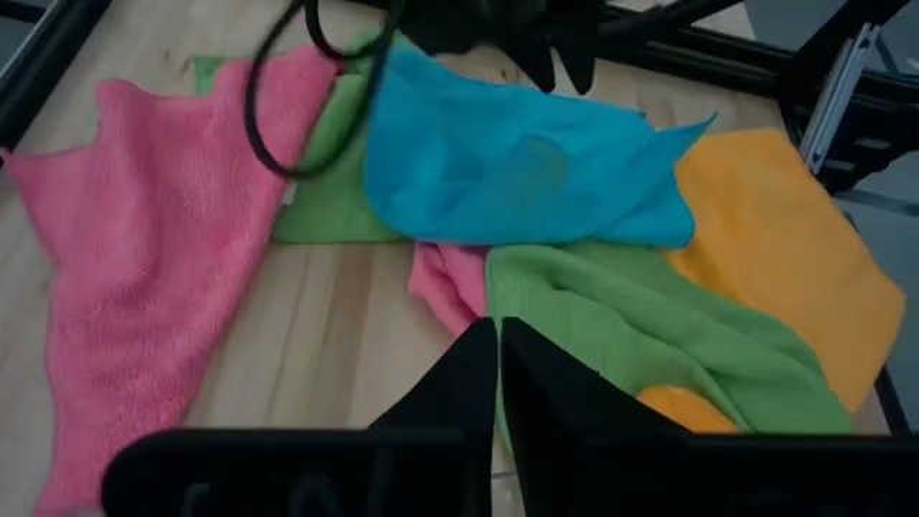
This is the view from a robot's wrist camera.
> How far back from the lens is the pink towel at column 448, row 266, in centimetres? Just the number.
32.7
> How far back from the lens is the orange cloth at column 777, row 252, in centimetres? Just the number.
44.1
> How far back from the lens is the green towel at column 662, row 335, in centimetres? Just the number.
34.1
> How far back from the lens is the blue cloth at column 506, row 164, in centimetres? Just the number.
40.8
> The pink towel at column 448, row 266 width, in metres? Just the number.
0.054
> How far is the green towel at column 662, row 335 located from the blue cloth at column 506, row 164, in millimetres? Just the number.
189
